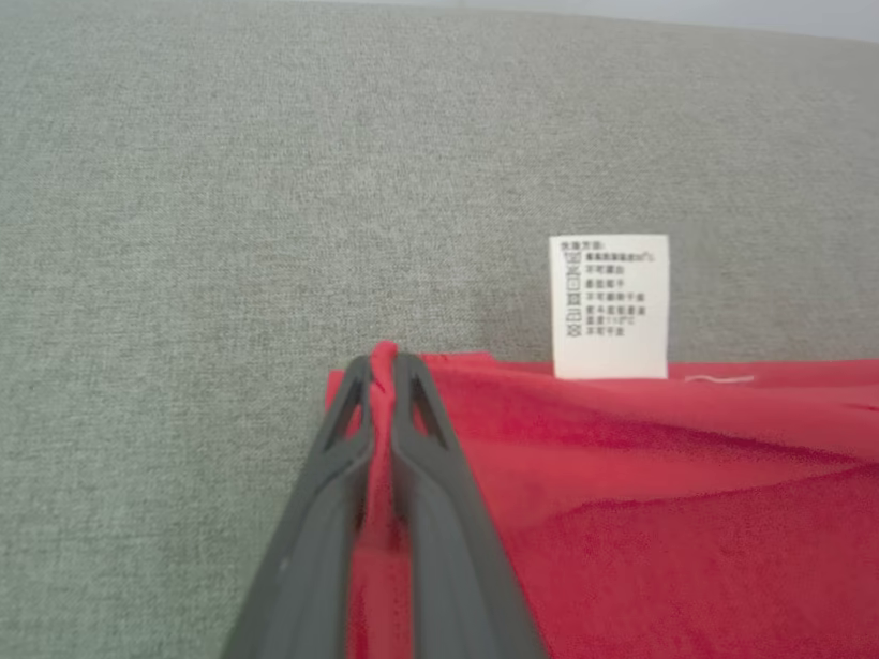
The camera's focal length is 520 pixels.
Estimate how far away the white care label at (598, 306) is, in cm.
12.6
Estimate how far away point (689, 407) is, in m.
0.13
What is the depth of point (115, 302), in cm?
14.9
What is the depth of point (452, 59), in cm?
22.9
